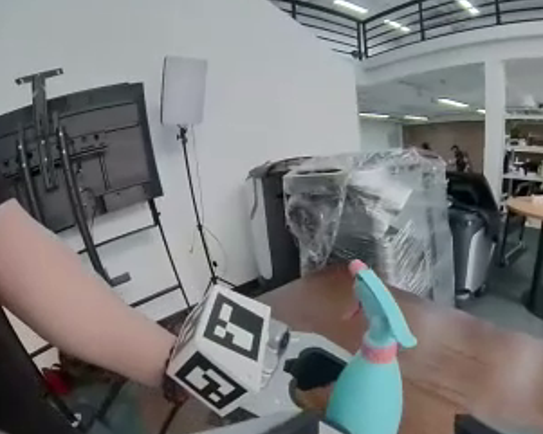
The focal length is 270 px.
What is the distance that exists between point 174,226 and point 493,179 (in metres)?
3.54

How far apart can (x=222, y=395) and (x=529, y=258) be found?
2851 millimetres

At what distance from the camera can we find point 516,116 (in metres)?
2.56

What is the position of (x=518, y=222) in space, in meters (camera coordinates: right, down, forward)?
(2.327, -0.066, 1.938)

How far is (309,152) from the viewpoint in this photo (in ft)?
8.22

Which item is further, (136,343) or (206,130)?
(206,130)

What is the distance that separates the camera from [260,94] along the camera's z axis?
7.345ft

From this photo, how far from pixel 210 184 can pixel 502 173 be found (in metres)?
3.32

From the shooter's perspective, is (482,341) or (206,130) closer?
(482,341)

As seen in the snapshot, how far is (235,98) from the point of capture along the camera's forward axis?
213.5 centimetres

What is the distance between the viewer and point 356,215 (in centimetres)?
96.4

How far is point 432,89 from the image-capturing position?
14.154 feet

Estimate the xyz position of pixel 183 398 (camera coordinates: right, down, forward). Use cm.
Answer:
(-10.7, 18.0, 26.3)

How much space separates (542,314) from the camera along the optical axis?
3.455 ft

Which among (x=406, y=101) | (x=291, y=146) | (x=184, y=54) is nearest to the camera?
(x=184, y=54)

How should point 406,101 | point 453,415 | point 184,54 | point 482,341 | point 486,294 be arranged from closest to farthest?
point 453,415 < point 482,341 < point 486,294 < point 184,54 < point 406,101

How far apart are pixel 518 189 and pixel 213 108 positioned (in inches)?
138.60

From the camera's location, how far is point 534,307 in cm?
113.9

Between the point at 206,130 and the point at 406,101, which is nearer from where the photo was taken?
the point at 206,130

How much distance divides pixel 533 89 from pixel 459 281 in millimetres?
3896

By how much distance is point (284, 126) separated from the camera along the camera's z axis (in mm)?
2357

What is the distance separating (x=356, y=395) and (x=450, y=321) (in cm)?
33.8

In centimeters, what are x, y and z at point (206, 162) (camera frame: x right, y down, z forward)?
(-45.5, -37.5, 205.3)
